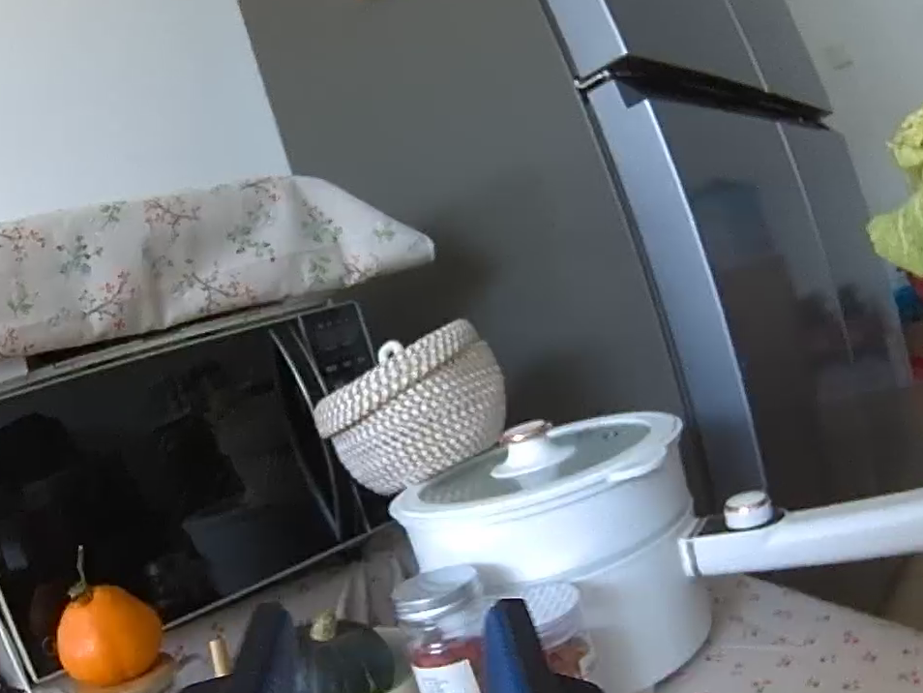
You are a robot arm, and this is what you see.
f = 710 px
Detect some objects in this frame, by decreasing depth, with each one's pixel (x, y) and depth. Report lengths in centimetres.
- white woven basket: [431, 405]; 58.5 cm
- orange pumpkin: [105, 636]; 46.1 cm
- glass jar: [554, 611]; 41.6 cm

